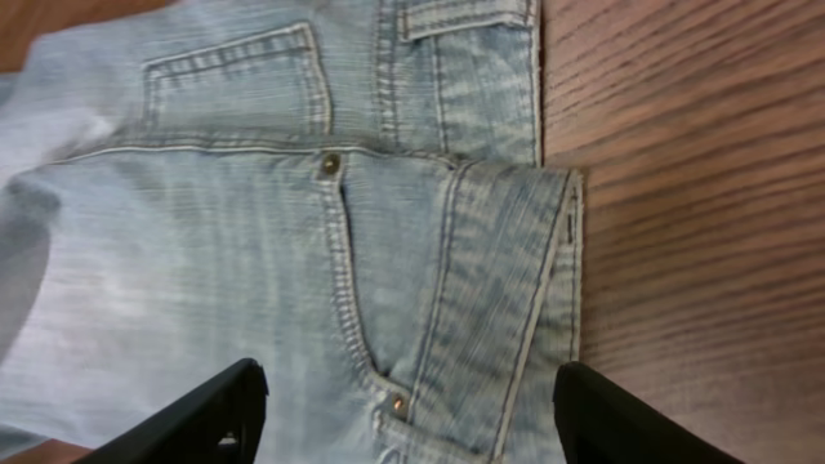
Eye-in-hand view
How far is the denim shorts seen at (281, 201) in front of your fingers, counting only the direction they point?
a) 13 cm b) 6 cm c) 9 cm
a)
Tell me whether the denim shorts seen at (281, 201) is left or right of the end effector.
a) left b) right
a)
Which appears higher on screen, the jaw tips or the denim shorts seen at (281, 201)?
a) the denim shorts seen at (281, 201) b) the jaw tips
a)
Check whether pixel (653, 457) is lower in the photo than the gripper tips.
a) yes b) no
a)
